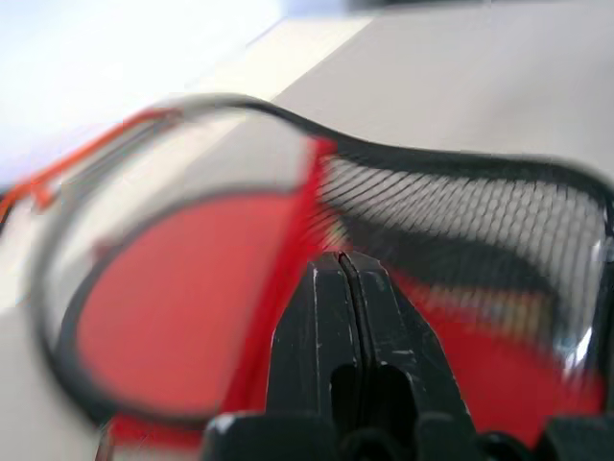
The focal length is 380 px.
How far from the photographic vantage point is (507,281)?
0.590 ft

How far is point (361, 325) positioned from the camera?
0.07 meters

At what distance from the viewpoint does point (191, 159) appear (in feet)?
1.22

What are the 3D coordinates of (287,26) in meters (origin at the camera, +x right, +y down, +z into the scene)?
(-0.033, -0.346, 0.632)

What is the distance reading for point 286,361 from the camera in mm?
61

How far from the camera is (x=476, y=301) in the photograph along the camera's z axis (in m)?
0.18

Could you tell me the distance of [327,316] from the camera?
67mm

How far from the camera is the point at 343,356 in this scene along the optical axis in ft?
0.20

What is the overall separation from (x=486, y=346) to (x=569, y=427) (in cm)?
11.1

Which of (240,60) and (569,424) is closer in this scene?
(569,424)

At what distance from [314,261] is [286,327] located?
0.070ft

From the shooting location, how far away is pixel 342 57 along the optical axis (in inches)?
18.27

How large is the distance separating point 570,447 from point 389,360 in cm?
2.6

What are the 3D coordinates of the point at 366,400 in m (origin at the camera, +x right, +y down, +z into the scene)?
(0.010, 0.028, 0.063)

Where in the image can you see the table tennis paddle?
(183, 279)

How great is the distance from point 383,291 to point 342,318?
11mm

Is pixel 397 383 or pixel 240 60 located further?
pixel 240 60
